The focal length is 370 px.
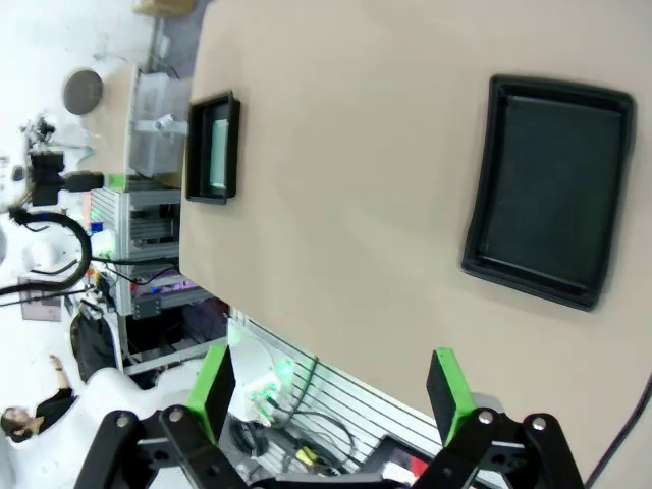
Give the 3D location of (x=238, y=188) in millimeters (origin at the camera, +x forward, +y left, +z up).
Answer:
(589, 144, 109)

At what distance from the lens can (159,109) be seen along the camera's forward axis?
158.6 cm

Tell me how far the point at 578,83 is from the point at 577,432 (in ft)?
1.109

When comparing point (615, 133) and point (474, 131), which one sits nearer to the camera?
point (615, 133)

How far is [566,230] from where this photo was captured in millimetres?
281

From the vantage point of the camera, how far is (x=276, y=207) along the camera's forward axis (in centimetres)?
53.1

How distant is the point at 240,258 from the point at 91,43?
299.2cm

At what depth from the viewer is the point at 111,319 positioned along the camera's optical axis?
162.5 cm

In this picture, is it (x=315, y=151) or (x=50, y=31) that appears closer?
(x=315, y=151)

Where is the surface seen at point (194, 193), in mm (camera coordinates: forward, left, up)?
(653, 248, 116)

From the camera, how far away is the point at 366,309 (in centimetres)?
44.7

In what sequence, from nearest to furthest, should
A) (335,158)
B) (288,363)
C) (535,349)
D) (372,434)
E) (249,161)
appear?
(535,349) < (335,158) < (249,161) < (372,434) < (288,363)

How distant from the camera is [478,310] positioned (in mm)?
352

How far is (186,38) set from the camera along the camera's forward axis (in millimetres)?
2318

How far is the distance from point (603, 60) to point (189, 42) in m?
2.811

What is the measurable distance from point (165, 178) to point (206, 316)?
106.0 cm

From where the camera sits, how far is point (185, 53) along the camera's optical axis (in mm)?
2338

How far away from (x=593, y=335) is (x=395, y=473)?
42.6cm

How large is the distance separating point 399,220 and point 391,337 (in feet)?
0.460

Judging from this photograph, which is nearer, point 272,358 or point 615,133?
point 615,133

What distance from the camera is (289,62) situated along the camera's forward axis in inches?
18.90

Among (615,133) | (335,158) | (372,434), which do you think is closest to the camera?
(615,133)

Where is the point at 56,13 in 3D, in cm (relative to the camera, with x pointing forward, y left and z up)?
(187.1, 218.5, 195.7)
